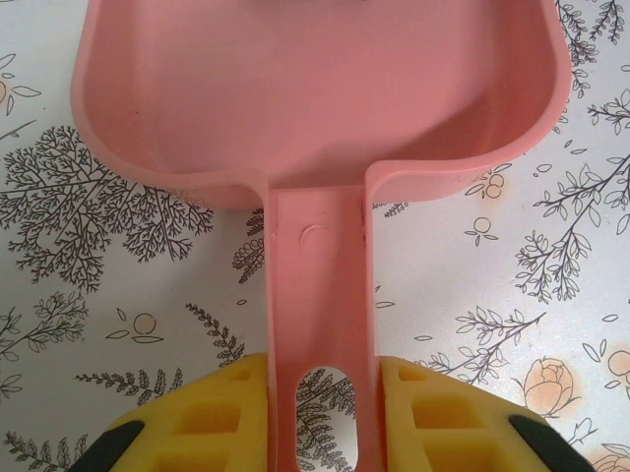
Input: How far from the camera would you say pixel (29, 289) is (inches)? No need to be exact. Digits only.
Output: 5
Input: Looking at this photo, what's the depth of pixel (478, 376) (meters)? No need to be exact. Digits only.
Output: 0.13
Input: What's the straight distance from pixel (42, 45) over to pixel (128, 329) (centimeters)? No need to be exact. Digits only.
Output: 11
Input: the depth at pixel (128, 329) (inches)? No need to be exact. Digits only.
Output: 5
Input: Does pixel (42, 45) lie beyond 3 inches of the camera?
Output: Yes.
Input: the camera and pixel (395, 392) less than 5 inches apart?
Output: Yes.
